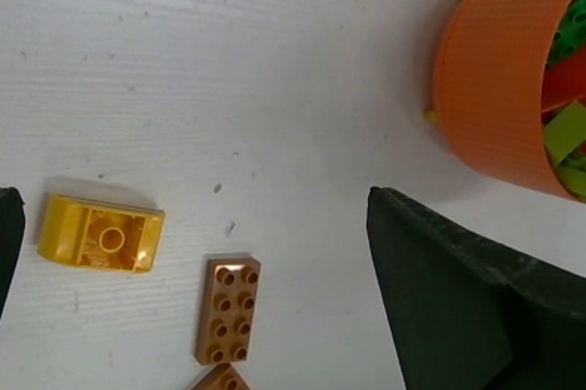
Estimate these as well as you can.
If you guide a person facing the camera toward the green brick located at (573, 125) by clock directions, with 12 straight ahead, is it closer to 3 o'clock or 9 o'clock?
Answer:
9 o'clock.
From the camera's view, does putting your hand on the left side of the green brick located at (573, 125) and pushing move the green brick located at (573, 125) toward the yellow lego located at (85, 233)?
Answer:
No.
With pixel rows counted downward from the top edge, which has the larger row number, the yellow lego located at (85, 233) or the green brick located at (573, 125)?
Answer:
The yellow lego.
